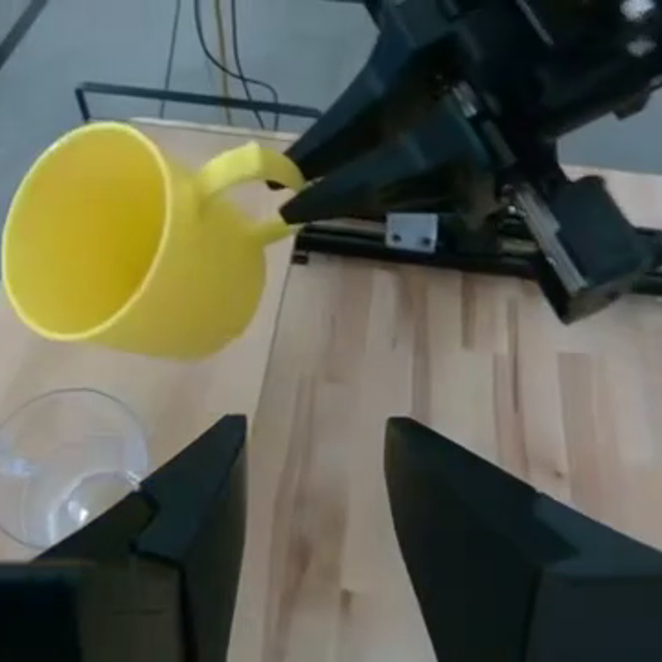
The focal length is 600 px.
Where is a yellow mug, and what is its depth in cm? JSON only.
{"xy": [131, 239], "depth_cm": 26.2}
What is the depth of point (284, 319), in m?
0.574
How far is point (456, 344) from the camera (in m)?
0.556
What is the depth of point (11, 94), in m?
2.294
